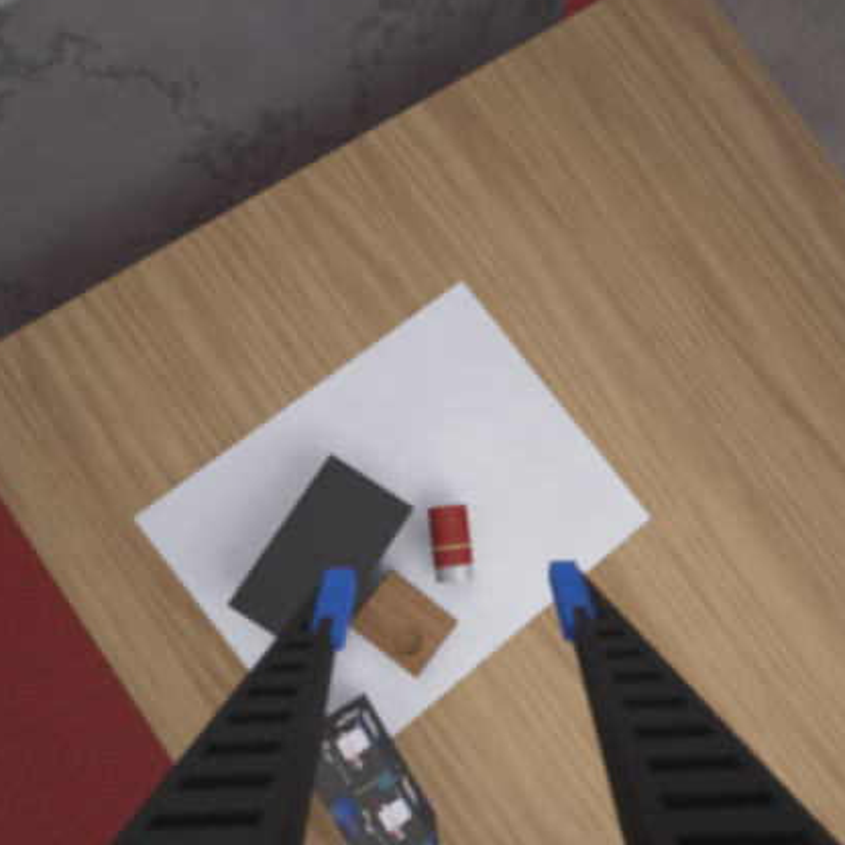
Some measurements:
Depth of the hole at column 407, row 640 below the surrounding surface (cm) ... 0.7 cm
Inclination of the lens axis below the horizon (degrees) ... 78 deg
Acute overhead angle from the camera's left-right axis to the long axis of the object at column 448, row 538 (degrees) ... 84 deg
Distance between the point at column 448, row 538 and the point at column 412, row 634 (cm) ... 8.4 cm
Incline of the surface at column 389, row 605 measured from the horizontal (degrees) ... 0 deg
